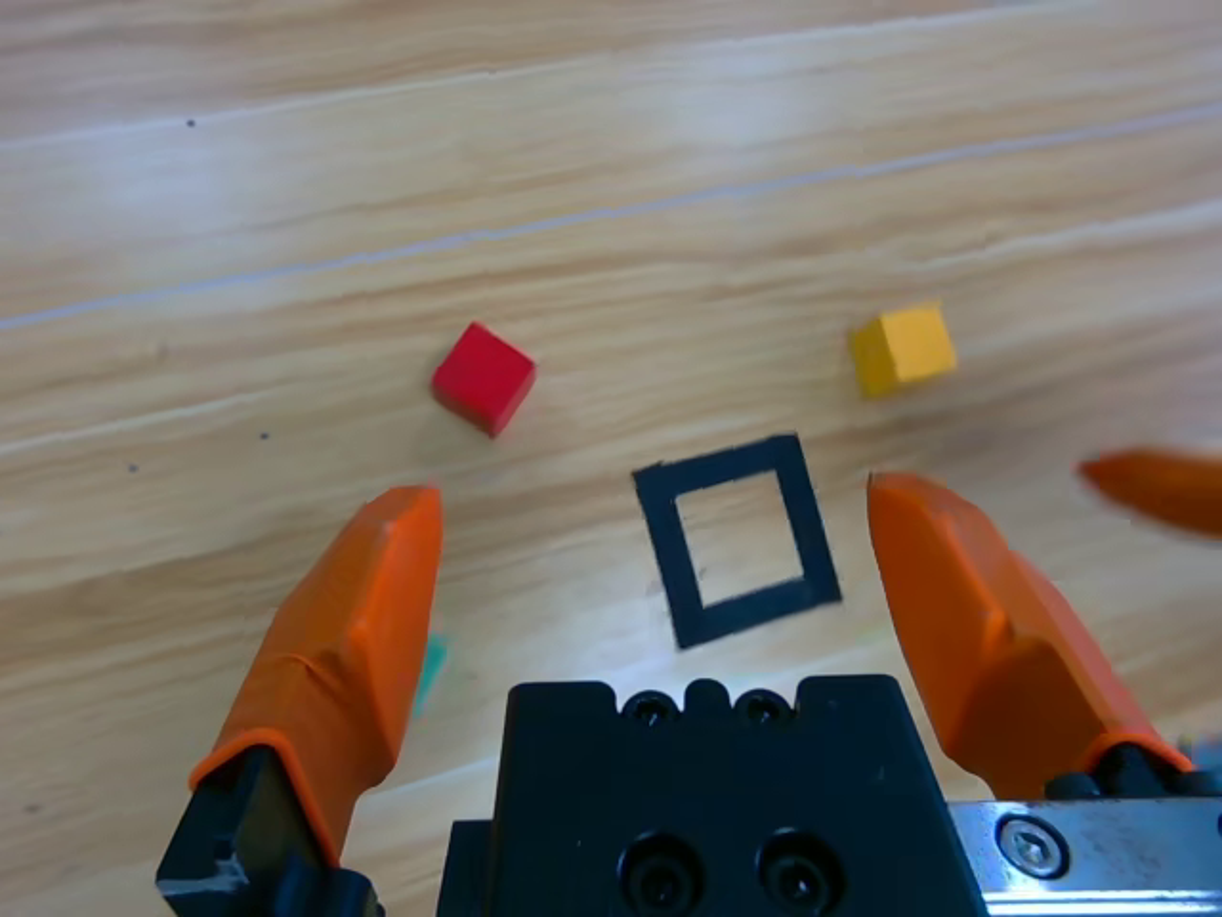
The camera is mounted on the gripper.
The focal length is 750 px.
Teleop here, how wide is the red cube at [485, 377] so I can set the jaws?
Around 4.3 cm across.
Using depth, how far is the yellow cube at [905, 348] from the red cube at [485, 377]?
My estimate is 23.3 cm.
